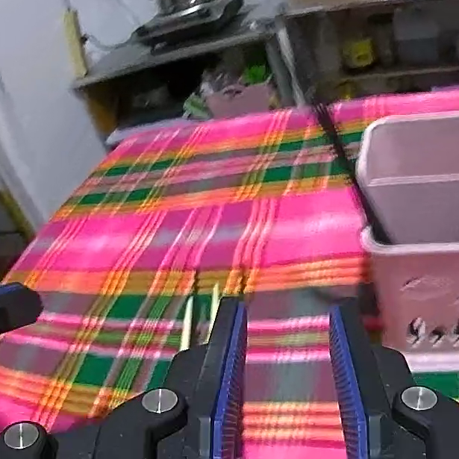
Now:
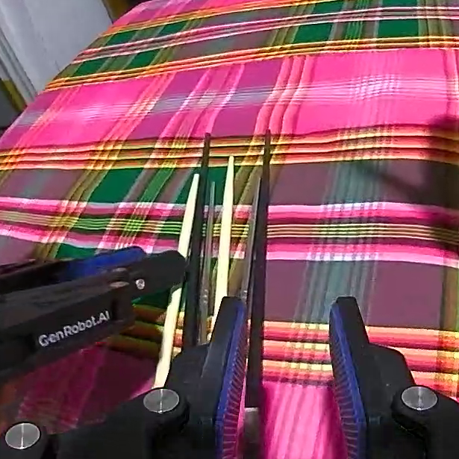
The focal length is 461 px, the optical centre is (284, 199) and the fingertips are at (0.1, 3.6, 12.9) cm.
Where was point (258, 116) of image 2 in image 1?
[235, 251]
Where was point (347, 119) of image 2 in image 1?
[304, 251]
